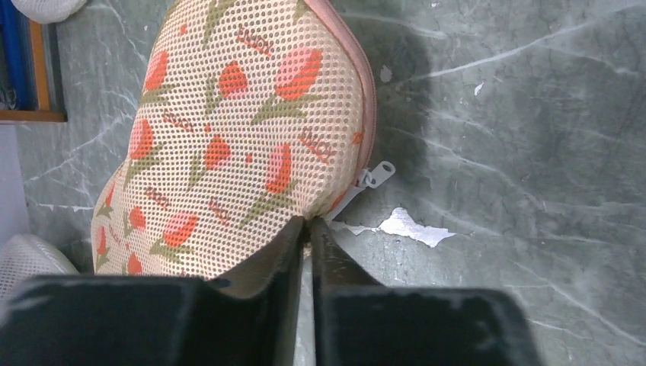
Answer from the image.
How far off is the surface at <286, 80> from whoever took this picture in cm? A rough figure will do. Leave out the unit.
16
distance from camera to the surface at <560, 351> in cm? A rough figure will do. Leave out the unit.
15
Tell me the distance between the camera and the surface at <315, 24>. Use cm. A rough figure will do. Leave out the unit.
15
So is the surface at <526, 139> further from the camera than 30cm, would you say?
no
